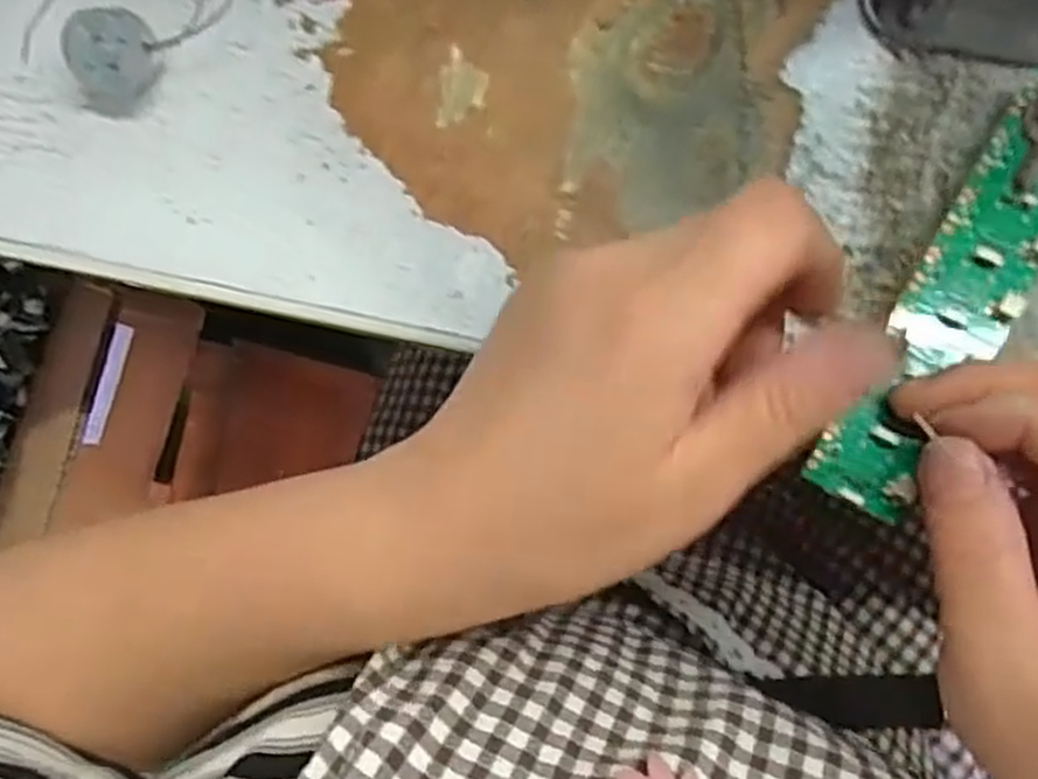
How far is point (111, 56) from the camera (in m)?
0.26
